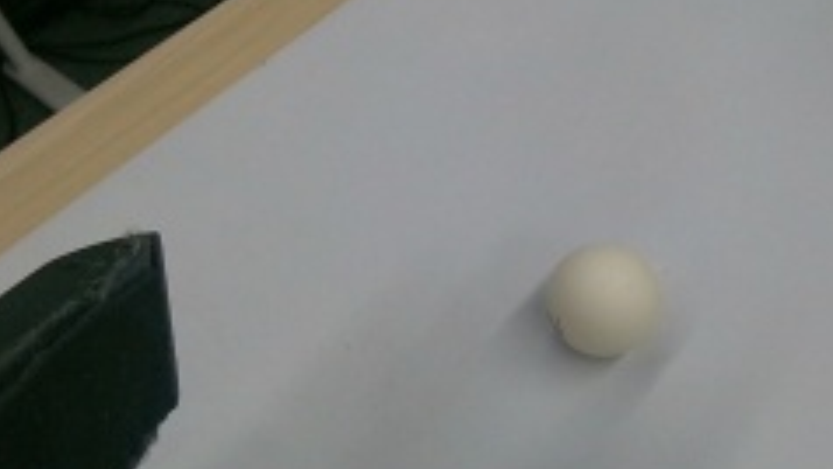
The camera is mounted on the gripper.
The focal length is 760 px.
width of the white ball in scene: 3.9 centimeters
